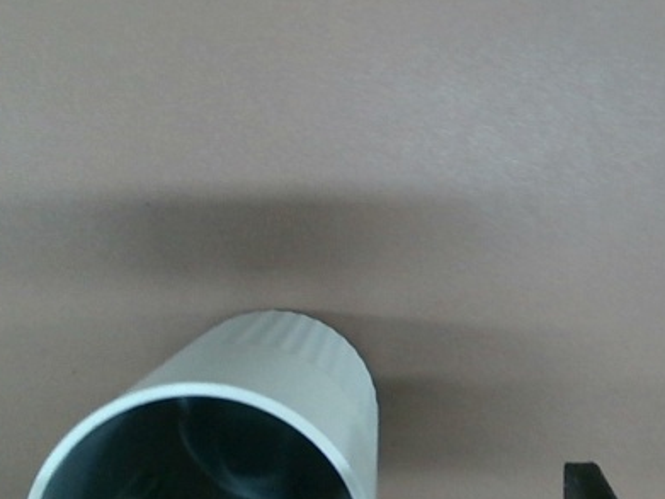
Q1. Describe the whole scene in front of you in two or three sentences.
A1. A pale, hollow cylindrical object with a dark interior and a ridged far end is at the bottom of the view, partly cut off by the edge. Behind it is a plain brownish-grey surface with soft shadows across it. A small black shape pokes in at the lower right.

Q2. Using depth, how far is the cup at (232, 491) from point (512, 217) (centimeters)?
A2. 13.5 centimetres.

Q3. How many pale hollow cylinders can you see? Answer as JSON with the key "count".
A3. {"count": 1}

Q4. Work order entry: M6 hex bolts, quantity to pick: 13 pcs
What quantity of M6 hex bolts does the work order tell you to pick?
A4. The work order says to pick 13 pcs.

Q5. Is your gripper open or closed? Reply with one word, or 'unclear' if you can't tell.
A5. Unclear

